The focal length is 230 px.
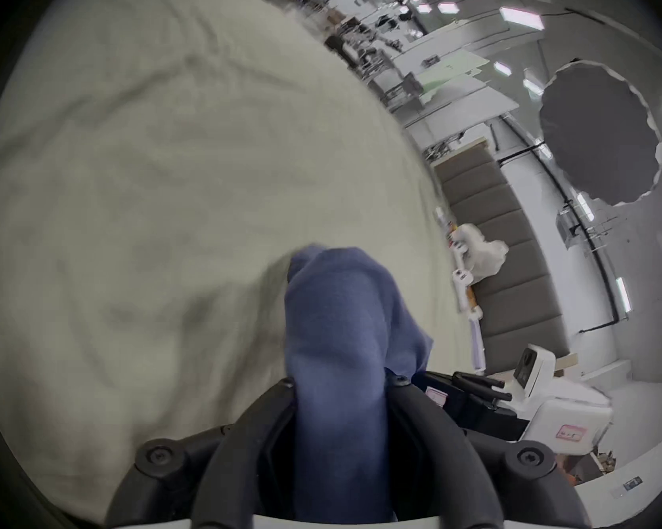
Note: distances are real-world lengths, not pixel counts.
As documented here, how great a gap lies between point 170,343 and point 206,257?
2.09 inches

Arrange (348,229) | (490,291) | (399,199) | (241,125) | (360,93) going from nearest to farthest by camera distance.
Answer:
(241,125) < (348,229) < (399,199) < (360,93) < (490,291)

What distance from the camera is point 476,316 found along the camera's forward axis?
691mm

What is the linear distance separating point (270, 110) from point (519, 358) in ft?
3.21

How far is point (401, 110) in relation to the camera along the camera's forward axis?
3.35m

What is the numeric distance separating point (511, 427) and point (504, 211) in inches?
38.46

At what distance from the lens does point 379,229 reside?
31.3cm

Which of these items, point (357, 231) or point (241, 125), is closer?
point (241, 125)

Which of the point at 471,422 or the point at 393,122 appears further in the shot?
the point at 393,122

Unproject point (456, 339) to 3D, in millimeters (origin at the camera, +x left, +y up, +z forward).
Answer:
(-291, -177, 452)

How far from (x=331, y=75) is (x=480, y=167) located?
89.4 centimetres

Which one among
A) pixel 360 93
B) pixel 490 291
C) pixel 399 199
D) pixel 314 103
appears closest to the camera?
pixel 314 103

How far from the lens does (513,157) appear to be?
113.8 cm

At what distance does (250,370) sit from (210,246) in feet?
0.25

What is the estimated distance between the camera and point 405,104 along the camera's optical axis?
3.32 metres

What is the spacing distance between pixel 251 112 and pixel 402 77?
3976 millimetres

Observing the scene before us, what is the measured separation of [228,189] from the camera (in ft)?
0.47

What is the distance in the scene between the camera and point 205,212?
12.8cm

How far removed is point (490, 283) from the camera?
748 mm

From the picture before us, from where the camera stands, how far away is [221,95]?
160 millimetres

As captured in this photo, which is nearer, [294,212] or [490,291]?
[294,212]

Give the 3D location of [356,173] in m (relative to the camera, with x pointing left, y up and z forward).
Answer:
(-0.038, 0.139, 0.321)

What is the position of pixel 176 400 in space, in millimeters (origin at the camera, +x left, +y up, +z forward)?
(75, -63, 78)
